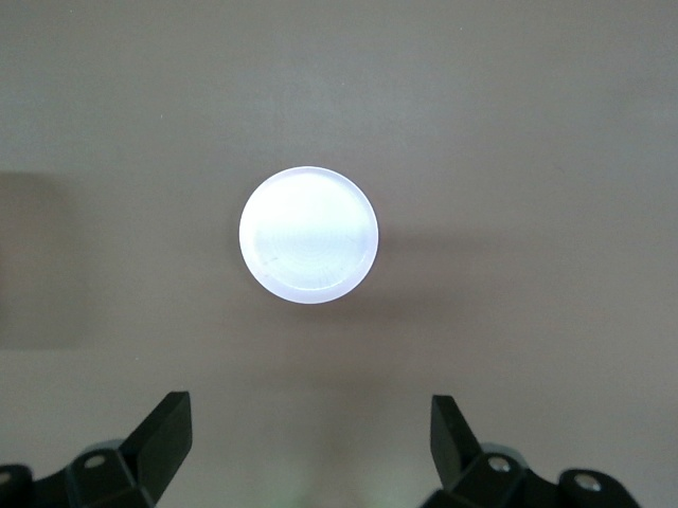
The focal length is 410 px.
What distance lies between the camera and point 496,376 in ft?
1.962

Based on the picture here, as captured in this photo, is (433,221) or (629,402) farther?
(629,402)

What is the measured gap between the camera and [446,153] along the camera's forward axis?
537mm

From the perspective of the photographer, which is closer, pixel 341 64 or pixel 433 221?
pixel 341 64

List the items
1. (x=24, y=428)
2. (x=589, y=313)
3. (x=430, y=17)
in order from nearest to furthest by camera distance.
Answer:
(x=430, y=17) < (x=589, y=313) < (x=24, y=428)

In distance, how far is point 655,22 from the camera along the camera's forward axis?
0.502m

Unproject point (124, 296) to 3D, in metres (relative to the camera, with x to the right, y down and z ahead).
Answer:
(-0.309, 0.059, 0.581)

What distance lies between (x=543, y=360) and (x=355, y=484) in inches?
13.54

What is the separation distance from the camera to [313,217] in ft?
1.802

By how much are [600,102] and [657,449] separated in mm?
521

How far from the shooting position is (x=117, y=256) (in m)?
0.569

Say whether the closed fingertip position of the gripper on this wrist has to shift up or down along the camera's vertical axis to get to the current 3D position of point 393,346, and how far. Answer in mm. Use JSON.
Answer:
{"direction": "down", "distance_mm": 71}

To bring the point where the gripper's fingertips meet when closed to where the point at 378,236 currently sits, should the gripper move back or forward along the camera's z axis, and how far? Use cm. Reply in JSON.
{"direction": "forward", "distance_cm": 39.6}

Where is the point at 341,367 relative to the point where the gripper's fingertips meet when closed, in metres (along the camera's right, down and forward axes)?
(0.011, 0.104, 0.434)

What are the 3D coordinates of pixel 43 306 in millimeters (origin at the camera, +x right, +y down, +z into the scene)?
(-429, 73, 585)

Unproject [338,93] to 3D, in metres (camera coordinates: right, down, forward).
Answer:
(-0.004, -0.208, 0.523)

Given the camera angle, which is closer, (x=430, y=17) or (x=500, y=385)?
(x=430, y=17)

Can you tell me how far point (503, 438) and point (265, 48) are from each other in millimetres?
647

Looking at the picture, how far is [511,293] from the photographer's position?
0.574m

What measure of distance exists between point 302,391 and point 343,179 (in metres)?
0.314

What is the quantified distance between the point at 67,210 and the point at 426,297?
0.510m

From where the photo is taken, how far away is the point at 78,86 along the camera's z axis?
1.721 feet

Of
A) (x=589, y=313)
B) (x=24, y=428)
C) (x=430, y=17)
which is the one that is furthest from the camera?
(x=24, y=428)

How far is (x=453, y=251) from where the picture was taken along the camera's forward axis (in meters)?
0.563

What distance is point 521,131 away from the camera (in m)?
0.530

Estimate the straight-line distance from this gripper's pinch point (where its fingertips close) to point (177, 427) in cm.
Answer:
5.2

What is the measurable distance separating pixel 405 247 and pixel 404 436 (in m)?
0.292
